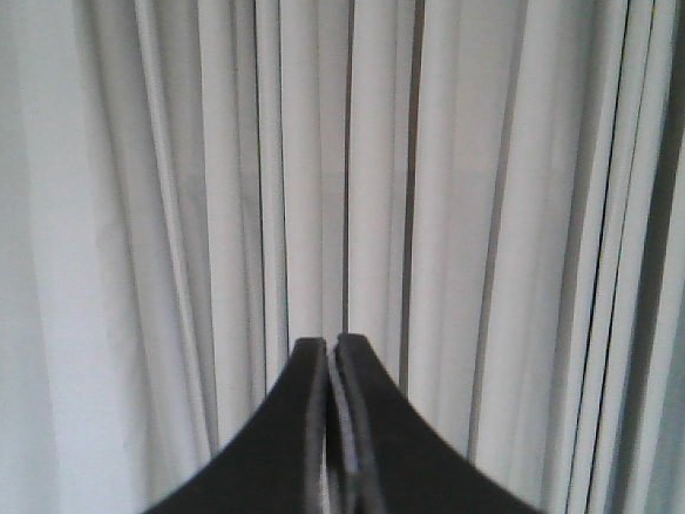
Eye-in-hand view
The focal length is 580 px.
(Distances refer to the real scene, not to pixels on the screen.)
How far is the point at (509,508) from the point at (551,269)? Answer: 102.4 cm
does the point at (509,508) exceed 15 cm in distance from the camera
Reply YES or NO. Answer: NO
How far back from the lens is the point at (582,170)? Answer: 97.5 cm
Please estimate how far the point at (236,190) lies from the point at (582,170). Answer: 57.6 cm
